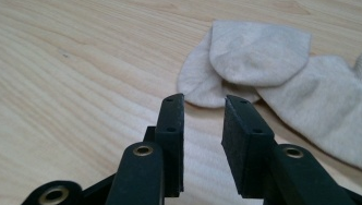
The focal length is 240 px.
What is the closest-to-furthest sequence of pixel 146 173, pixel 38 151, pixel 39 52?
pixel 146 173 → pixel 38 151 → pixel 39 52

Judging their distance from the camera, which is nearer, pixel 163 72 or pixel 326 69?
pixel 326 69

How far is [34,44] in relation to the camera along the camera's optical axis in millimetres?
221

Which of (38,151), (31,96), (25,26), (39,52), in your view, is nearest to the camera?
(38,151)

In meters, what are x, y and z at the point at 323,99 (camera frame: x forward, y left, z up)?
(0.154, -0.094, 0.002)

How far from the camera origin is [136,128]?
164mm

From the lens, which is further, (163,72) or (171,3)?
(171,3)

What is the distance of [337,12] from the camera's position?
9.61 inches

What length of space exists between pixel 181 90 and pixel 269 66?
6.5 centimetres

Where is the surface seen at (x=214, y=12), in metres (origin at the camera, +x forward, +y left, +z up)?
(0.247, -0.035, 0.093)

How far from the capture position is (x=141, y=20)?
0.791ft

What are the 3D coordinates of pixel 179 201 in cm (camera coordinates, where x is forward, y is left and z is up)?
(13.4, 0.1, -5.6)

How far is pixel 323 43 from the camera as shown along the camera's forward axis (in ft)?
0.71

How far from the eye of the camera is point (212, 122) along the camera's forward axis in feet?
0.54

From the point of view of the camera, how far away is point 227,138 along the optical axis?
3.70 inches

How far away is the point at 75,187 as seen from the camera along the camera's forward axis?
0.200ft

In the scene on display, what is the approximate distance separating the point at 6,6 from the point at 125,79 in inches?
7.27

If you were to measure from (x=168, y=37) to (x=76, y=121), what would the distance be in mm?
111

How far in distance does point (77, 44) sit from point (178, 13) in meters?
0.10

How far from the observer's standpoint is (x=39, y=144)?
15.8 centimetres

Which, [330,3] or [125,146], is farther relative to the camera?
[330,3]

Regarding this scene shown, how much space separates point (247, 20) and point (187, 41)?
0.07 m

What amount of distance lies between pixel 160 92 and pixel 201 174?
7.1cm
